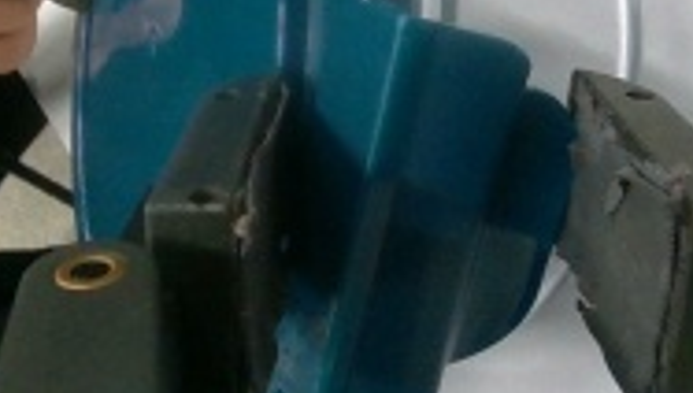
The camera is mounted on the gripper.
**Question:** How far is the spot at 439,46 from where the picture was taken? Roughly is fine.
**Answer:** Around 8 centimeters.

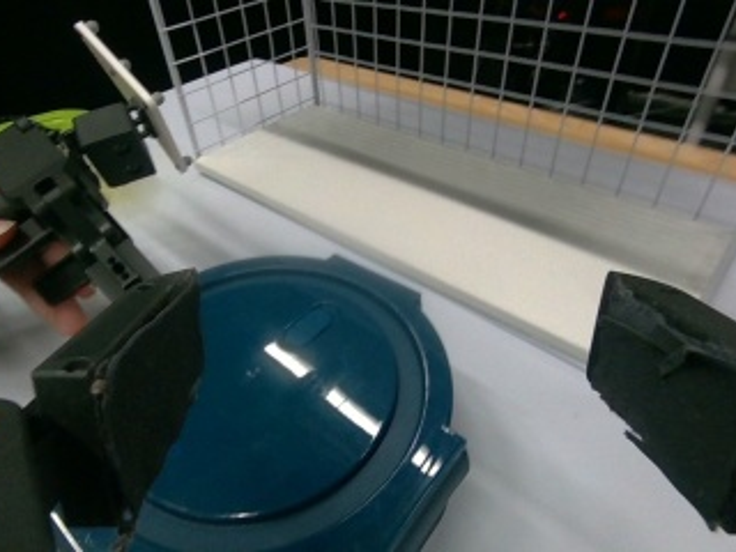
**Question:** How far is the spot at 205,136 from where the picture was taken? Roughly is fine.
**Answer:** Around 51 centimeters.

